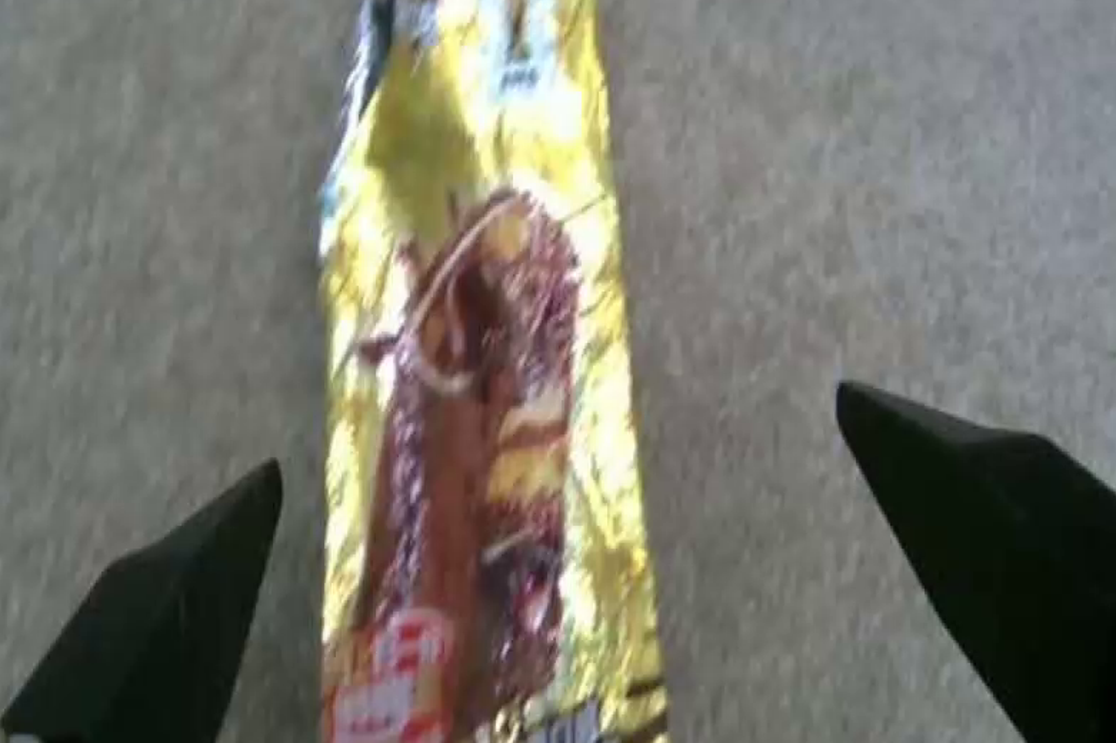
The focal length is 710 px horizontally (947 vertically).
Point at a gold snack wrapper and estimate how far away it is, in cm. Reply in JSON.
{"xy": [496, 683], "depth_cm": 12.5}
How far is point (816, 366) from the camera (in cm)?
18.0
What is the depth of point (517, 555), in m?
0.132
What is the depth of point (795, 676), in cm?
15.5
